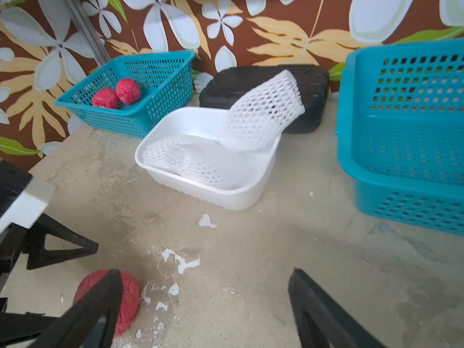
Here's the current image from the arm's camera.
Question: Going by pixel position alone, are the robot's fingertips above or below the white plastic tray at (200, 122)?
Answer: Below

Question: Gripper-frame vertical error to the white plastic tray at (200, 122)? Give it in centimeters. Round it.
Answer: Down: 3 centimetres

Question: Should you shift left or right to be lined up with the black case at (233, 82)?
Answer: Right

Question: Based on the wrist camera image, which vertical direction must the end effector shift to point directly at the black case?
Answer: Up

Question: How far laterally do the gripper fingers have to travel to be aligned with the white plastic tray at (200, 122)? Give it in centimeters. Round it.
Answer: Left: 1 centimetre

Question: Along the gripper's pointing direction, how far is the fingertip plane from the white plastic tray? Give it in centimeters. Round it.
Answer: 36 centimetres

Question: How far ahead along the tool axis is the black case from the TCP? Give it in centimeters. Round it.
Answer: 41 centimetres

